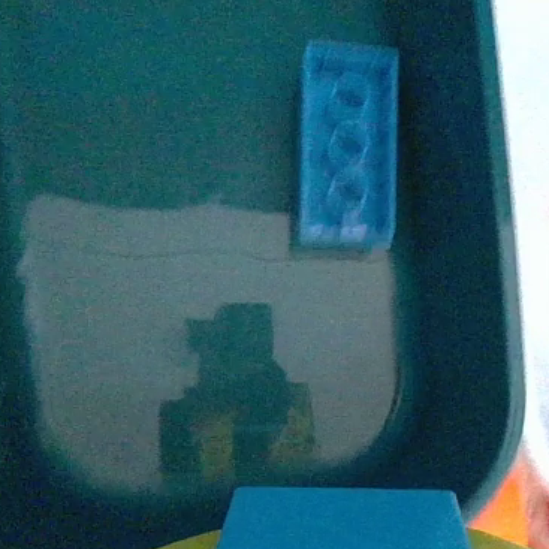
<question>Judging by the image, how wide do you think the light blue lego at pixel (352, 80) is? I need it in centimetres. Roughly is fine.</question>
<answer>I'd put it at 3 centimetres.</answer>
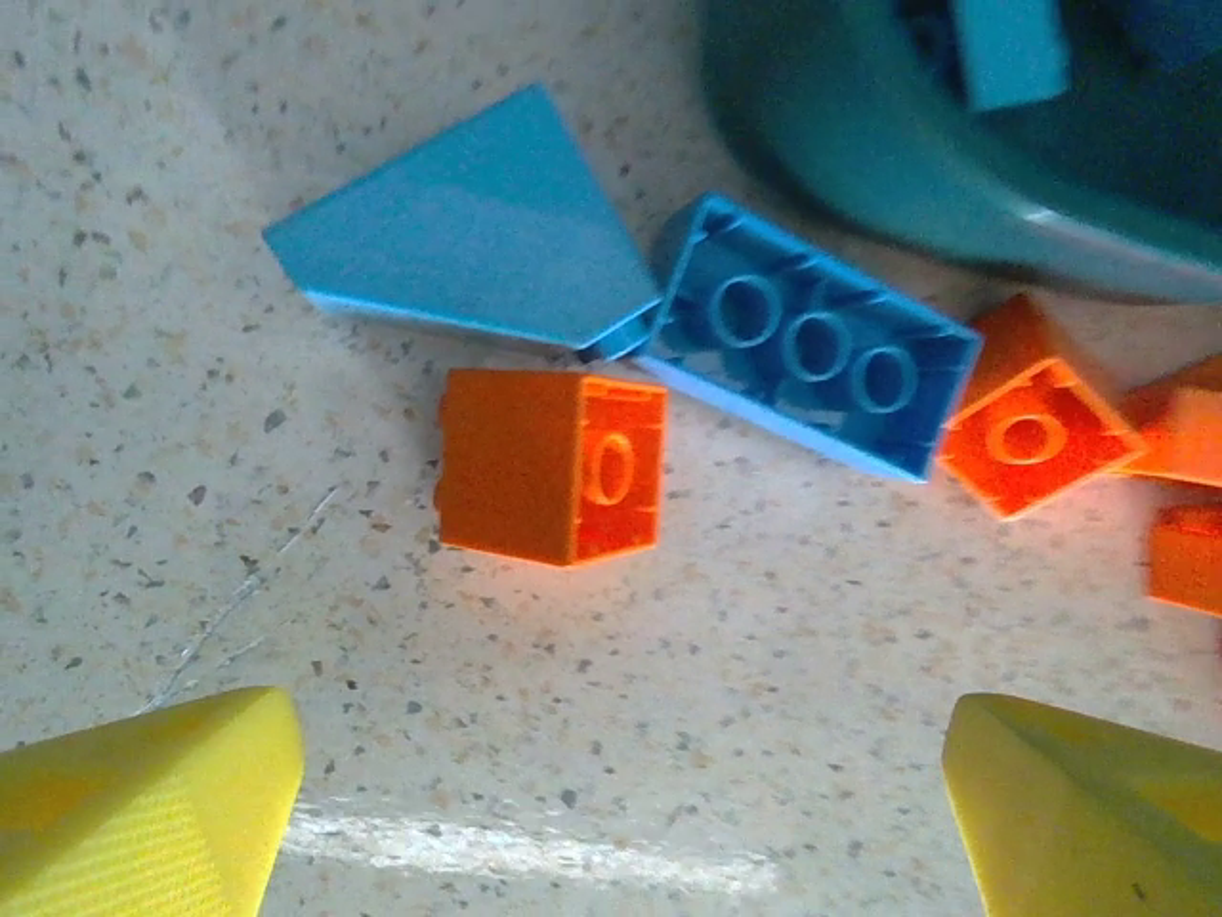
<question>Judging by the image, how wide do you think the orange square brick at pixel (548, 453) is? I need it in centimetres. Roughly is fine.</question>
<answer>I'd put it at 4 centimetres.</answer>
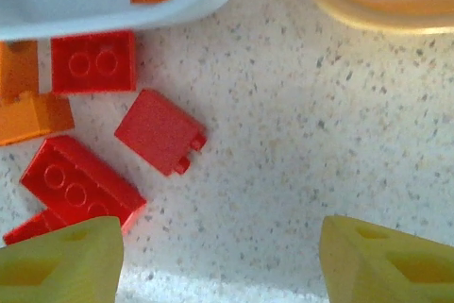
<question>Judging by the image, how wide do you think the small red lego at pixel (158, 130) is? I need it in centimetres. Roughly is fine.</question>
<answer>I'd put it at 4 centimetres.</answer>
